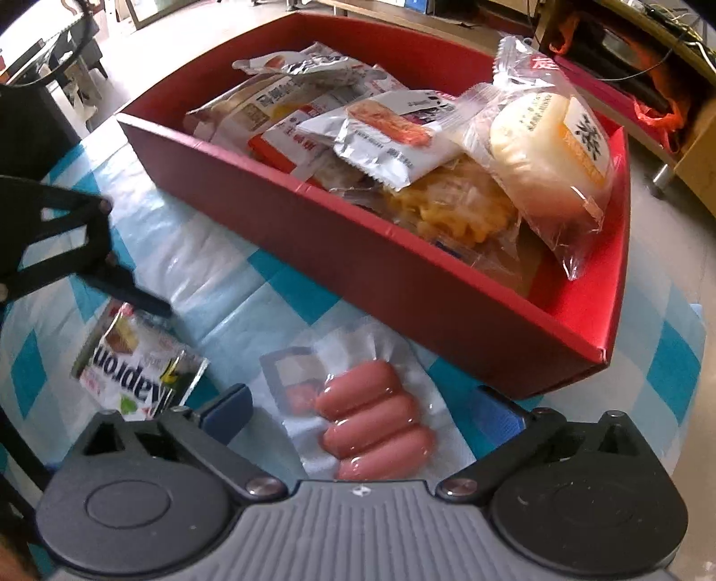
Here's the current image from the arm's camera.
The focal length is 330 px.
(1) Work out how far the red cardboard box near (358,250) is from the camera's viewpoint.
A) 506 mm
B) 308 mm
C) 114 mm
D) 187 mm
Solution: C) 114 mm
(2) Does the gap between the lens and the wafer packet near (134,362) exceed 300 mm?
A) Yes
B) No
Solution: B) No
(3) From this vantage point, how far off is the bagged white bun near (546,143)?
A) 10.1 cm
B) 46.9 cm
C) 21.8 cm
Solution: A) 10.1 cm
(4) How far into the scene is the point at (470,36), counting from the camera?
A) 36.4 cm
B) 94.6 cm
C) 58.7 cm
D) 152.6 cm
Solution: C) 58.7 cm
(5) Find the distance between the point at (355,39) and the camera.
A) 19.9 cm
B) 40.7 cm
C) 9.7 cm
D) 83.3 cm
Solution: A) 19.9 cm
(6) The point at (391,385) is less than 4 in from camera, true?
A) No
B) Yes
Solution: A) No
